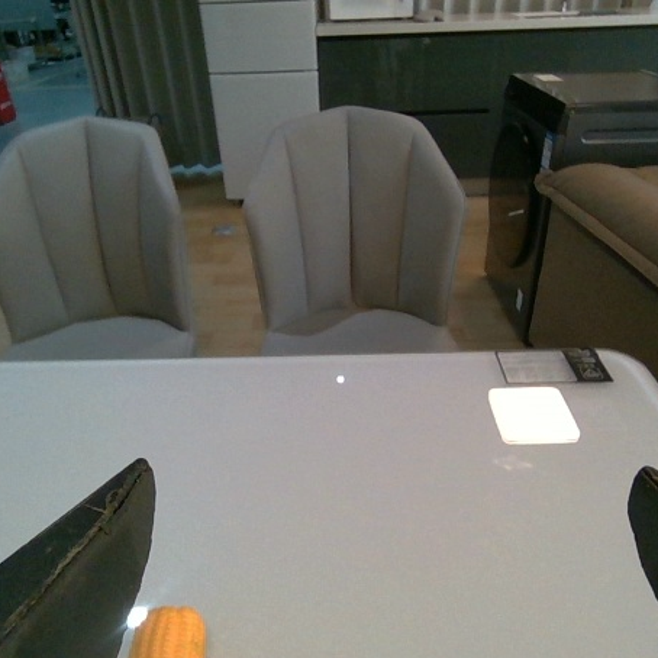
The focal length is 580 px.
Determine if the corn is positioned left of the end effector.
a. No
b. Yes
b
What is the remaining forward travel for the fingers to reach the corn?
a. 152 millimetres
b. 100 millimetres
a
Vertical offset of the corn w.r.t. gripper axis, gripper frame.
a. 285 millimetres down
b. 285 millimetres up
a
